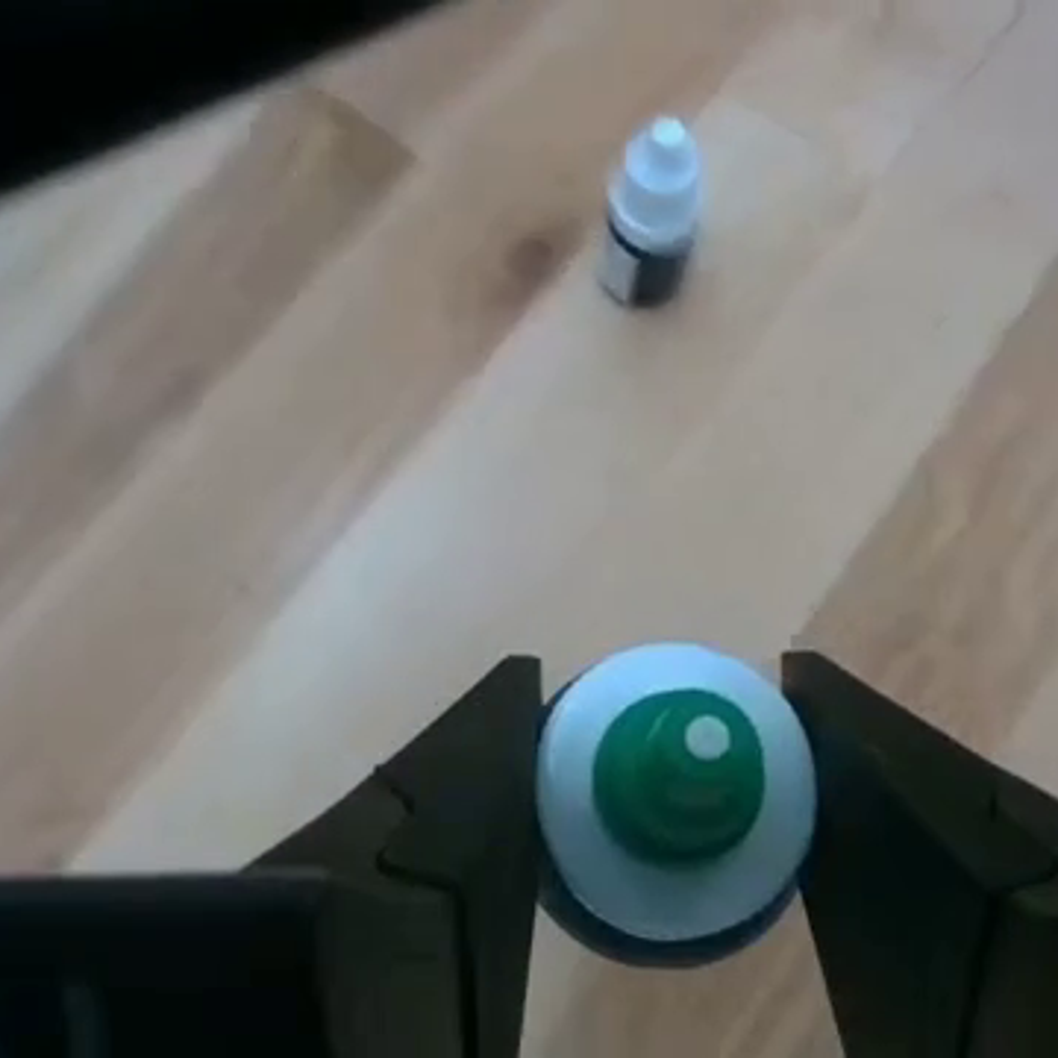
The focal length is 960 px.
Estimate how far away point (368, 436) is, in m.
0.208
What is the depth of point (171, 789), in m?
0.190
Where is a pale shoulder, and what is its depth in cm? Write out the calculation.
Location: (565, 794)
Edges: (675, 645), (675, 965)
Size in pixels = 965 - 645 = 320 px
Real size ≈ 3.1 cm
Depth = focal length × real size / size in pixels = 960 × 3.1 / 320 = 9.3 cm
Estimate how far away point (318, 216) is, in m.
0.220
